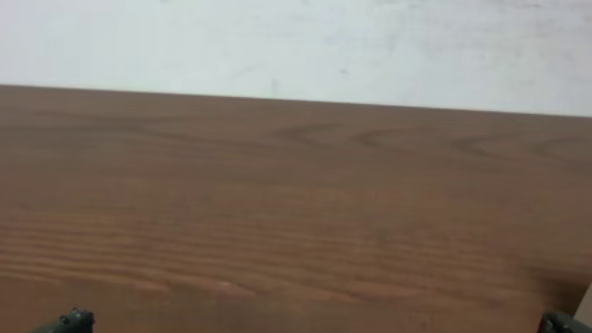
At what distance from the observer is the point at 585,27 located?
0.550 metres

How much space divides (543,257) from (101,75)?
1.862ft

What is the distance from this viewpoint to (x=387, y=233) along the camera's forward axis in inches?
15.22

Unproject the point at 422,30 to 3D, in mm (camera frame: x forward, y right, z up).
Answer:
(564, 157, 169)

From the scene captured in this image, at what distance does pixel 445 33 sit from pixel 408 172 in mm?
207

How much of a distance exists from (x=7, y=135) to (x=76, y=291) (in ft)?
0.928

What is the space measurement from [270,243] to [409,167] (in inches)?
7.40

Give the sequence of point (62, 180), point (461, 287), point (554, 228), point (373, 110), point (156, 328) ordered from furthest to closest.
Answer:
point (373, 110), point (62, 180), point (554, 228), point (461, 287), point (156, 328)

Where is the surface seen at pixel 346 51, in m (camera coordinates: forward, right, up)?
(0.584, 0.065, 0.147)

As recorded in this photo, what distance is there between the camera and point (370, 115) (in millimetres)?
589

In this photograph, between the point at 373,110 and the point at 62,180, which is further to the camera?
the point at 373,110

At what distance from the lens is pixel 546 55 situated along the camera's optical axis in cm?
56.9

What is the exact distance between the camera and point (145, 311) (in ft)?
1.015

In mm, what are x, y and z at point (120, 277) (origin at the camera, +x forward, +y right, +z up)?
(334, -128, -81)

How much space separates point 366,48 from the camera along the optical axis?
0.581m

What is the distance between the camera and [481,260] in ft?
1.181

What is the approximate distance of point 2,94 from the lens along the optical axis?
2.001ft

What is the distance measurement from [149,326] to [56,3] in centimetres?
46.4

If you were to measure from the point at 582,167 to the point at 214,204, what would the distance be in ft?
1.303

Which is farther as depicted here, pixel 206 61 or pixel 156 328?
pixel 206 61

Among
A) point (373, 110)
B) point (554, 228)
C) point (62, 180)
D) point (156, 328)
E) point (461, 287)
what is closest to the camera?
point (156, 328)

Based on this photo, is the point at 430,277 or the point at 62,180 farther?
the point at 62,180

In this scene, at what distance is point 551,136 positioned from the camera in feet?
1.811
